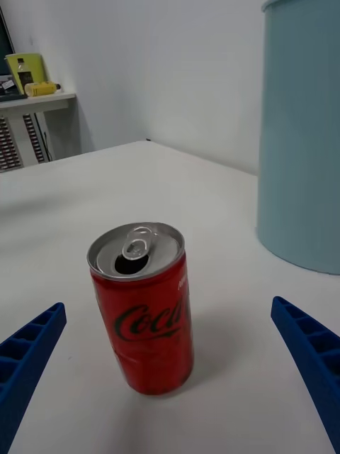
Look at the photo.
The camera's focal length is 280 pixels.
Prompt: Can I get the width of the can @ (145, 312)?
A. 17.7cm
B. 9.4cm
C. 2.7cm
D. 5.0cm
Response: D

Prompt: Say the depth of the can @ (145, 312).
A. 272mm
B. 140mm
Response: B

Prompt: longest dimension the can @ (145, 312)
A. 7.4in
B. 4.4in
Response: B

